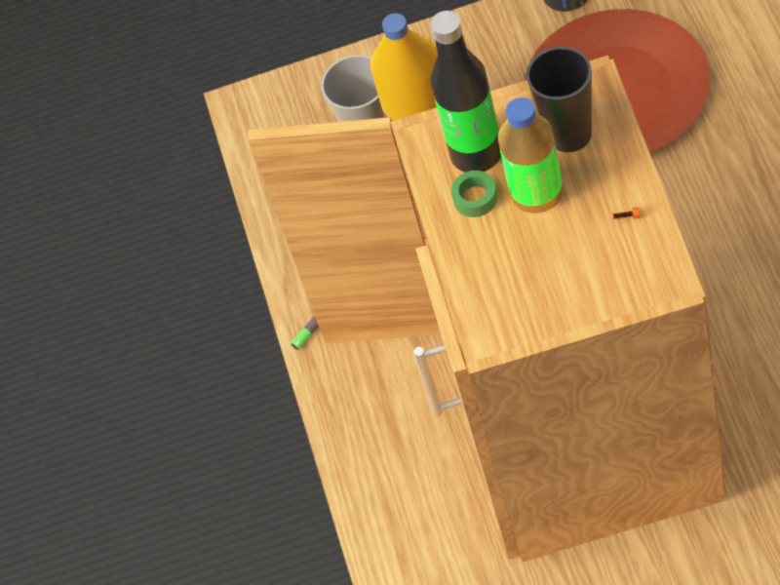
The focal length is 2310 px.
depth at pixel (223, 511): 394 centimetres.
depth at the bottle at (463, 98): 244 centimetres.
depth at the battery at (304, 333): 302 centimetres.
